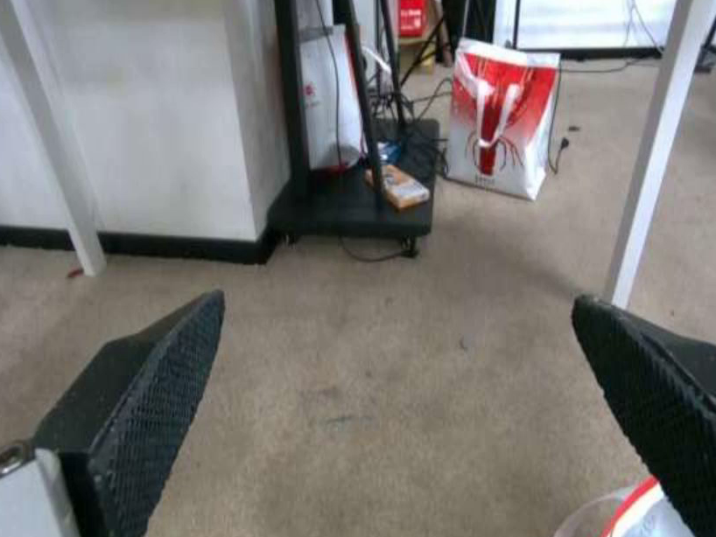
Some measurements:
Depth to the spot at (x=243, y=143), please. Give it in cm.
Approximately 93.6 cm.
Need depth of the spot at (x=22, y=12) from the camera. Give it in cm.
About 88.6 cm from the camera.
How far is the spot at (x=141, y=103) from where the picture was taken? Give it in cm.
Approximately 93.7 cm.
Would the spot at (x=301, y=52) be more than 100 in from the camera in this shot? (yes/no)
no
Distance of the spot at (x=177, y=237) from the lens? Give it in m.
That's 1.062 m.
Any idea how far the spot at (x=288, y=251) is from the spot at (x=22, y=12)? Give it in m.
0.663 m or so.
